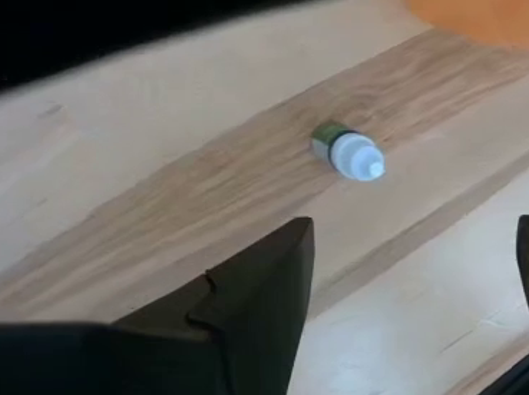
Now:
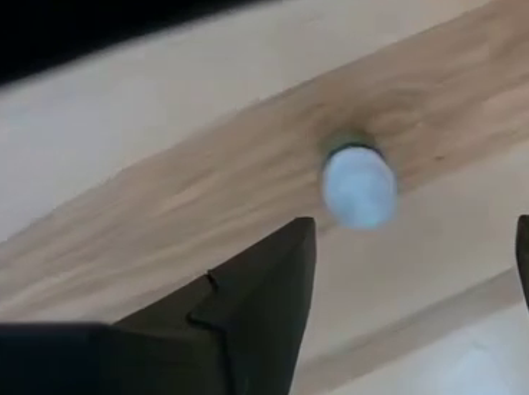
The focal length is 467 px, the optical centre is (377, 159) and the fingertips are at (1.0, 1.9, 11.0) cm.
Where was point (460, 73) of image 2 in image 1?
[396, 83]
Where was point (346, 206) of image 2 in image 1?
[360, 168]
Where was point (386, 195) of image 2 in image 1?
[382, 160]
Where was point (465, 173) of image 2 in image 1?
[402, 149]
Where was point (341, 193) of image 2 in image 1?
[354, 161]
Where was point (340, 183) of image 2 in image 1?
[352, 154]
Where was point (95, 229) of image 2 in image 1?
[142, 213]
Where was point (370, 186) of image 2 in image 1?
[373, 154]
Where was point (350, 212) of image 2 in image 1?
[364, 171]
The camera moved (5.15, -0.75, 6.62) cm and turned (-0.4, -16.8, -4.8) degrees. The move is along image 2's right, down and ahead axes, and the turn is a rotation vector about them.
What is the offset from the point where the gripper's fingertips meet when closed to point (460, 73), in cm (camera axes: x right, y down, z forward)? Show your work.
Match in image 1: (396, 83)
Lens distortion: small
With the camera's turn undone = (396, 83) rotated by (0.4, 16.8, 4.8) degrees = (546, 83)
Disparity in x = 546 − 460 = 86 px
Pixels from centre = 546 − 377 = 169 px
Depth = (focal length × move right − pixels from centre × move ahead) / disparity = (467 × 5.15 − 169 × 6.62) / 86 = (2405.05 − 1118.78) / 86 = 1286.27 / 86 = 15.0 cm
Right of the camera = (x − centre x) × depth / focal length = (460 − 377) × 15.0 / 467 = 2.7 cm
Down from the camera = (y − centre y) × depth / focal length = (73 − 159) × 15.0 / 467 = -2.8 cm
Offset = (right, down, depth) − fingertips = (2.7, -2.8, 15.0) − (1.0, 1.9, 11.0) = (1.7, -4.7, 4.0) cm
Is that point where the fingertips would close? no
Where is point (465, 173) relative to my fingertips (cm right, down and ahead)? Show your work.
Match in image 1: (402, 149)
Lens distortion: small
With the camera's turn undone = (402, 149) rotated by (0.4, 16.8, 4.8) degrees = (547, 153)
Disparity in x = 547 − 465 = 82 px
Pixels from centre = 547 − 377 = 170 px
Depth = (focal length × move right − pixels from centre × move ahead) / disparity = (467 × 5.15 − 170 × 6.62) / 82 = (2405.05 − 1125.4) / 82 = 1279.65 / 82 = 15.6 cm
Right of the camera = (x − centre x) × depth / focal length = (465 − 377) × 15.6 / 467 = 2.9 cm
Down from the camera = (y − centre y) × depth / focal length = (173 − 159) × 15.6 / 467 = 0.5 cm
Offset = (right, down, depth) − fingertips = (2.9, 0.5, 15.6) − (1.0, 1.9, 11.0) = (1.9, -1.4, 4.6) cm
Is that point where the fingertips would close? no
